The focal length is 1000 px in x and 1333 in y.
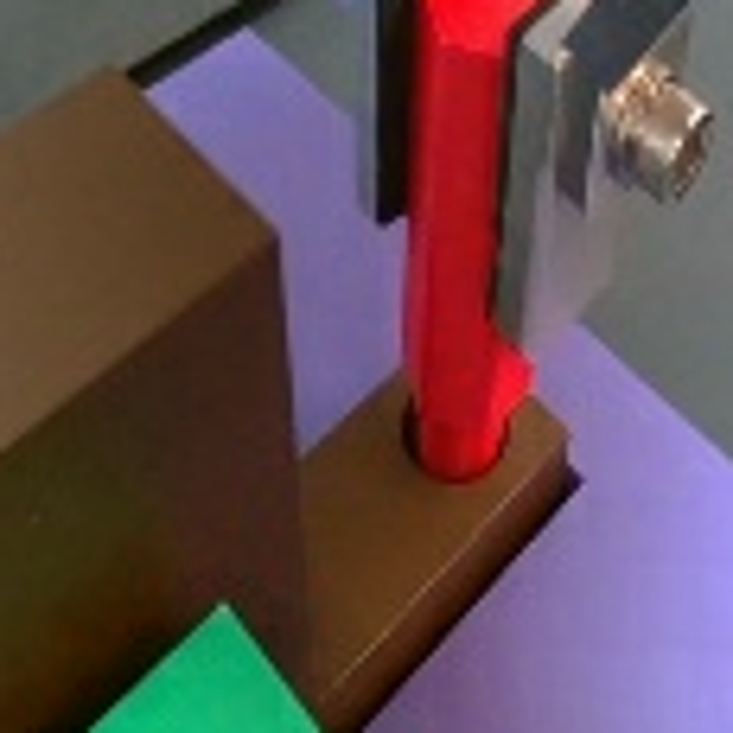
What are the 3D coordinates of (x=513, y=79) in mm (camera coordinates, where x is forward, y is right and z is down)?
(122, 18, -26)

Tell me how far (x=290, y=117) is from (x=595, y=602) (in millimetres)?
118

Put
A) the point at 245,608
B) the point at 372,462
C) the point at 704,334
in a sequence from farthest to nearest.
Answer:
1. the point at 704,334
2. the point at 372,462
3. the point at 245,608

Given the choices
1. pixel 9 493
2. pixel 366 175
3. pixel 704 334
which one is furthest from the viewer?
pixel 704 334

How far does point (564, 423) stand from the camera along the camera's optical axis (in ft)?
0.579

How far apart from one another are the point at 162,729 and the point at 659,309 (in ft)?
0.701

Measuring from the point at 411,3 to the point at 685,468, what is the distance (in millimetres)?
88

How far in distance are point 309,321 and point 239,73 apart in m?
0.068

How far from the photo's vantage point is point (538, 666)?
162 millimetres

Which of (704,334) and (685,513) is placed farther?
(704,334)

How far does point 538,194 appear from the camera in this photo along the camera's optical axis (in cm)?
12.2

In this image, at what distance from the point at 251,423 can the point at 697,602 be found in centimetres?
9.7

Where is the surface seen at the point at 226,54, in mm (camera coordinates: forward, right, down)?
(253, -35, -58)

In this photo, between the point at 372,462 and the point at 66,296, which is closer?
the point at 66,296

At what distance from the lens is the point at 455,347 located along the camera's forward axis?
154 mm

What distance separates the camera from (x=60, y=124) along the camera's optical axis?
10.6 centimetres

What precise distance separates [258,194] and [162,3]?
0.458 ft

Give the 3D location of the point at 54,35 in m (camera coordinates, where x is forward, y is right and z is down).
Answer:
(0.324, -0.099, -0.079)

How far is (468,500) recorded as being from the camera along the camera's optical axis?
167 mm

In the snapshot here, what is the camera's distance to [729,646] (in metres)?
0.163

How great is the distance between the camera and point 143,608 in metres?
0.105

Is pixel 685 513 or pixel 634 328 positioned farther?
pixel 634 328

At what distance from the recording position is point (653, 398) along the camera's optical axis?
19.2 centimetres
